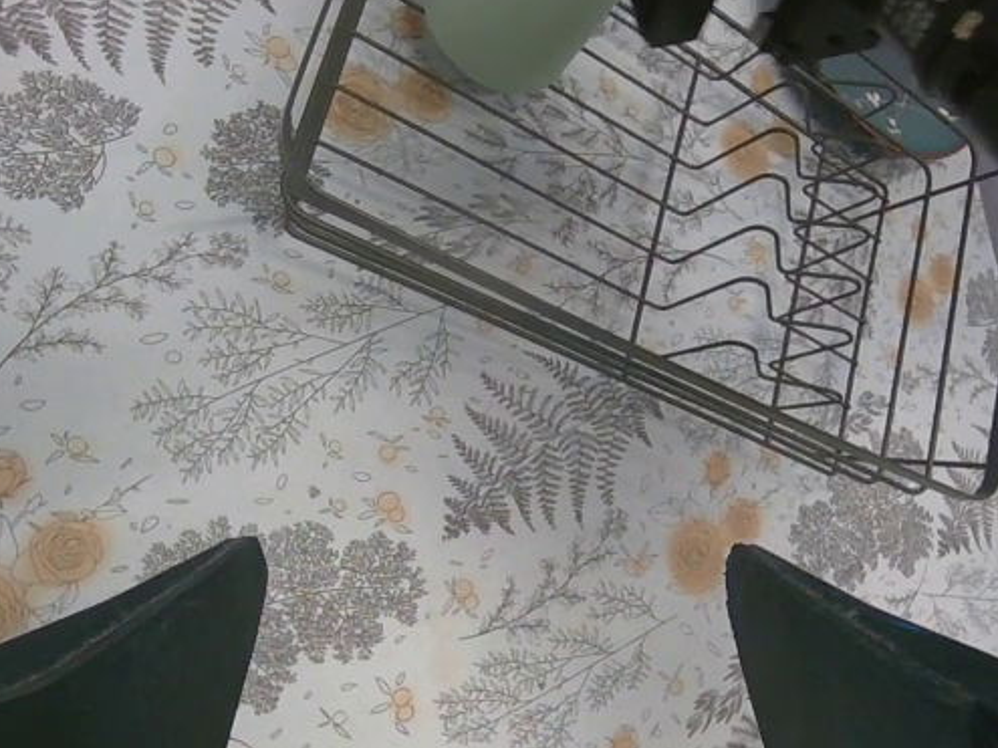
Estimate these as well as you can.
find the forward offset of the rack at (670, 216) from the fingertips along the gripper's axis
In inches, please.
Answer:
In the pointing direction, the distance still to close between the jaws and the rack at (670, 216) is 13.5 inches.
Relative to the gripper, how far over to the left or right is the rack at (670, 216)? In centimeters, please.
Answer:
The left/right gap between the gripper fingers and the rack at (670, 216) measures 10.3 centimeters right.
